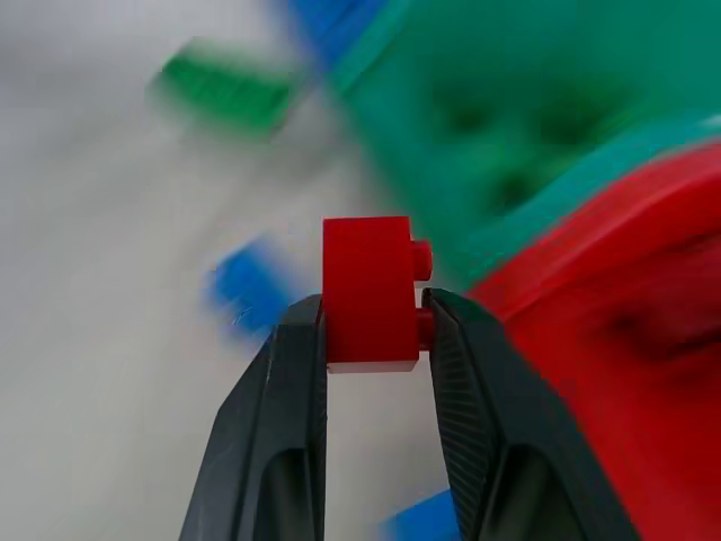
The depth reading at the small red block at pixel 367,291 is 9.3 cm.
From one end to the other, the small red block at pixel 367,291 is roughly 3.4 cm.
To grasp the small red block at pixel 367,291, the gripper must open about 1.9 cm.
